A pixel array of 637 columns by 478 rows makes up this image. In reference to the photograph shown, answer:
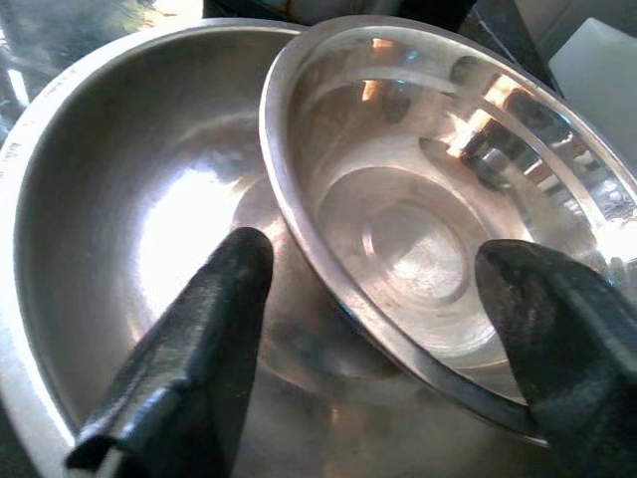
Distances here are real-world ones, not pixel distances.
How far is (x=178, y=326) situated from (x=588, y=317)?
0.066 metres

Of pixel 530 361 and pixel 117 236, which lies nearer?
pixel 530 361

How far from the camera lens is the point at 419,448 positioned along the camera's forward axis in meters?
0.115

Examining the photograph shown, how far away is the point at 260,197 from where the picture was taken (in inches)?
5.76

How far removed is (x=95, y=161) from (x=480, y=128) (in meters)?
0.139

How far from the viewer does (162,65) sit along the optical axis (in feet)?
0.442

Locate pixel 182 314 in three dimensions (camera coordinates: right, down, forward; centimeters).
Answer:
(-2.2, 1.3, 6.4)

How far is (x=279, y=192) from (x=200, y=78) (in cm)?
8.4

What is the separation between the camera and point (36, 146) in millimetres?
95

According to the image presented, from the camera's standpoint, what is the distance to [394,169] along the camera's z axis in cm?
16.0

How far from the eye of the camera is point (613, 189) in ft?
0.494

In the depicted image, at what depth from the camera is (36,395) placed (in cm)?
6.9

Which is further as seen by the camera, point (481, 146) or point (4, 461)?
point (481, 146)

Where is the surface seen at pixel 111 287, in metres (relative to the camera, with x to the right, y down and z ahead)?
(-0.056, 0.014, 0.108)

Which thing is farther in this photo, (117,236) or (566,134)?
(566,134)

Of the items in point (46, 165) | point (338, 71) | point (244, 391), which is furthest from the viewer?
point (338, 71)

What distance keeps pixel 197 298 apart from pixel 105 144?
0.076m

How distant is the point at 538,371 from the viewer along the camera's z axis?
0.248 feet

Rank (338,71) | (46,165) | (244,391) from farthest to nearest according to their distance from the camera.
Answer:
(338,71) → (46,165) → (244,391)

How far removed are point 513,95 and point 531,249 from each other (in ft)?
0.311

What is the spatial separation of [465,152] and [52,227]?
0.144 m

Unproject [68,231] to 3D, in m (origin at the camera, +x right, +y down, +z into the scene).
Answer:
(-0.064, -0.001, 0.101)

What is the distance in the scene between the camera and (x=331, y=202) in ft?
0.469
